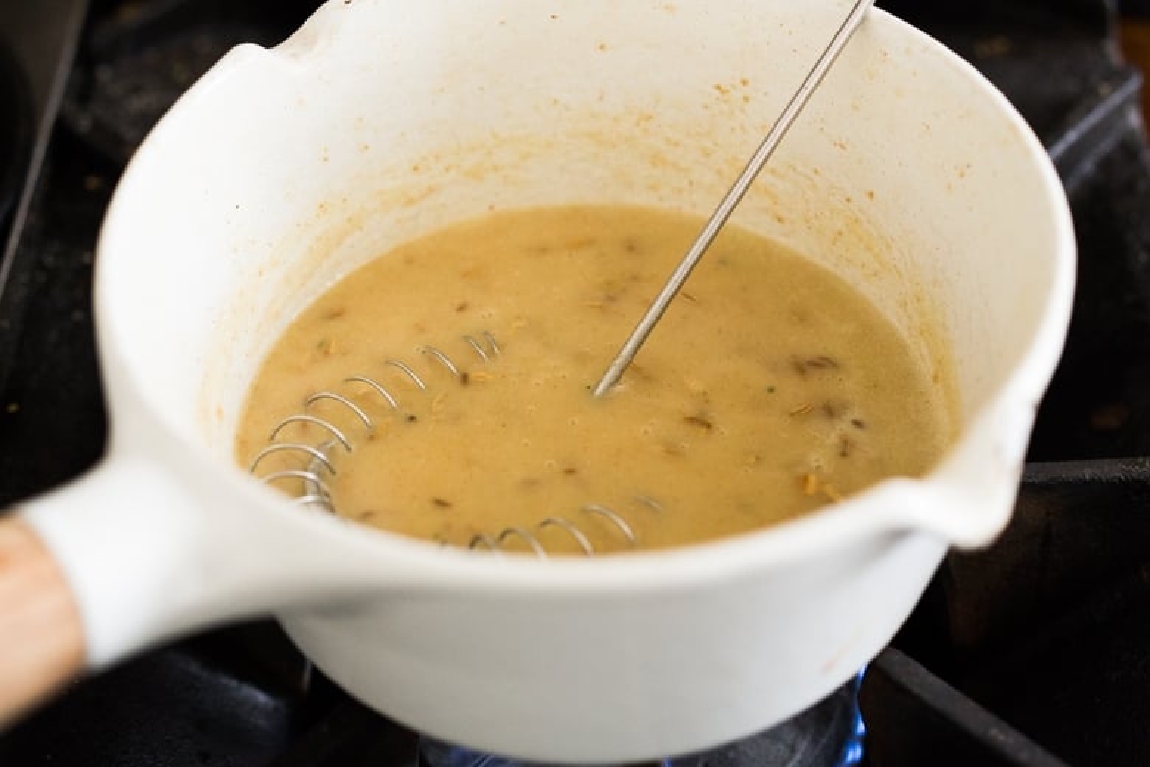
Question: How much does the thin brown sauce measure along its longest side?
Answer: 13.5cm

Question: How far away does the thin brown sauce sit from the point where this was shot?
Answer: 38.2cm

